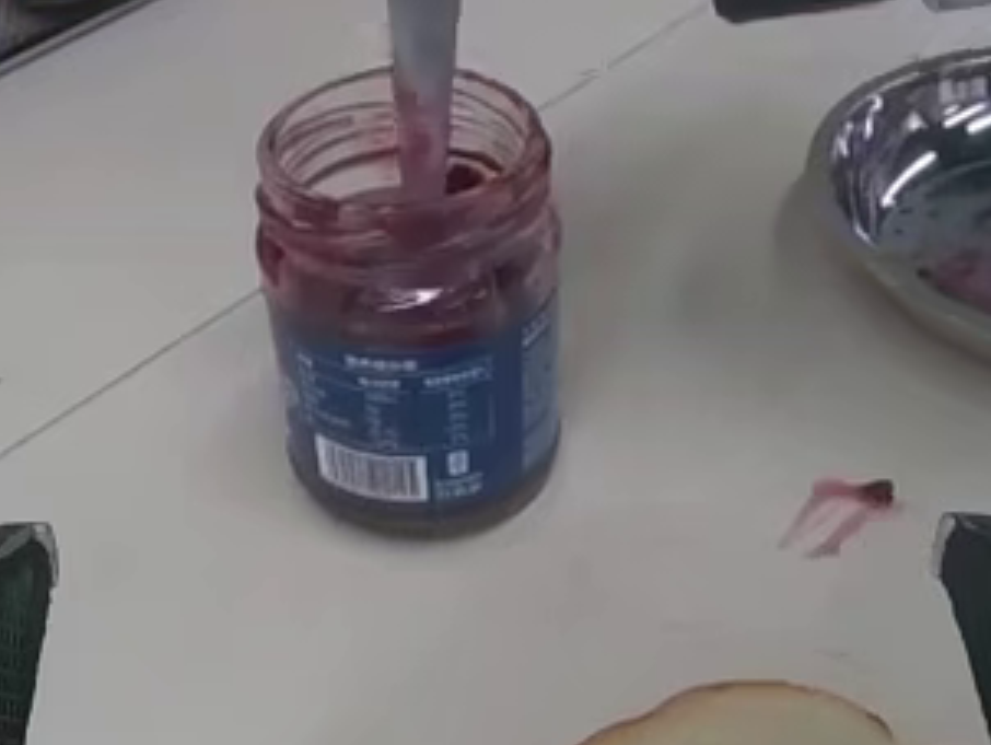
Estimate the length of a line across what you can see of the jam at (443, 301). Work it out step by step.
Real size ≈ 5.4 cm
Endpoints: (267, 301), (556, 301)
Size in pixels = 556 − 267 = 289 px
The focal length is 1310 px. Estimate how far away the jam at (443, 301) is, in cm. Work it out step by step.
Distance = focal length × real size / size in pixels = 1310 × 5.4 / 289 = 24.5 cm
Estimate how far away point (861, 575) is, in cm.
25.8
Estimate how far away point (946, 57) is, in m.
0.347
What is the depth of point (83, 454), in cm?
30.4
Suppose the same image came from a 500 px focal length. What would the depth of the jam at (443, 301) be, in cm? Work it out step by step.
Distance = focal length × real size / size in pixels = 500 × 5.4 / 289 = 9.3 cm
